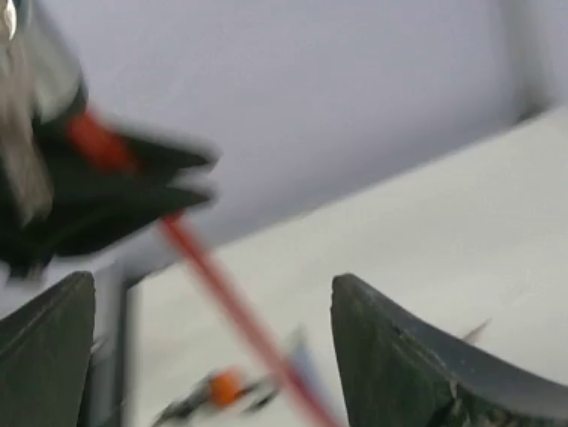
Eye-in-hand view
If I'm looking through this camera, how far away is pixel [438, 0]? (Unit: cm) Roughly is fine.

85

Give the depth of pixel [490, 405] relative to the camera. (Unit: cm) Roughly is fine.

7

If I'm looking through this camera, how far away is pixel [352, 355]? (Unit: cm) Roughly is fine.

13

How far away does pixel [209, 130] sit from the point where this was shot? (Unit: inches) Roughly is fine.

36

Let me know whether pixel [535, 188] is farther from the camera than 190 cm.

nope

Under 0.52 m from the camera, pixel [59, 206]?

yep

